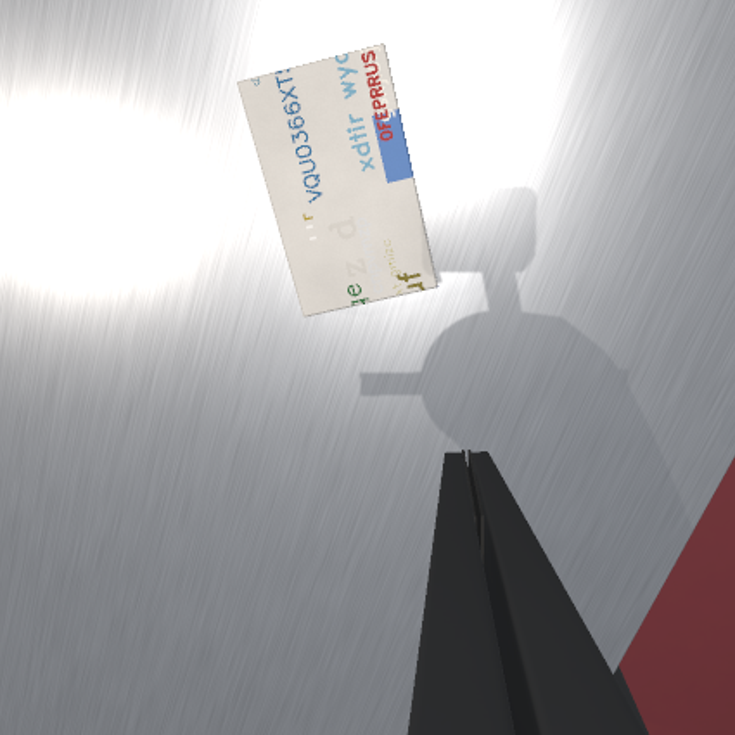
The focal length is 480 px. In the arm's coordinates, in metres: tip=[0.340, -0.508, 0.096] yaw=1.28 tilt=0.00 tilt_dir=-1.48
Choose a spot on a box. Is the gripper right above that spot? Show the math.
Box: pixel (339, 180)
Spot straight below the gripper: (448, 365)
Gap right in the picture ≈ -0.046 m
Gap up in the picture ≈ 0.088 m
Picture right, in the arm's axes = (cos(yaw), sin(yaw)) = (cos(1.28), sin(1.28)) = (0.287, 0.958)
Picture up, in the arm's axes = (-sin(yaw), cos(yaw)) = (-0.958, 0.287)
Move = gap right × picture right + gap up × picture up = -0.046 × (0.287, 0.958) + 0.088 × (-0.958, 0.287) = (-0.098, -0.019) m
Target = tip + move = (0.340, -0.508) + (-0.098, -0.019) = (0.242, -0.527) m
Distance to move = √((-0.098)² + (-0.019)²) = 0.100 m
Lined up (within 0.02 m)? 0.100 ≥ 0.02, so no
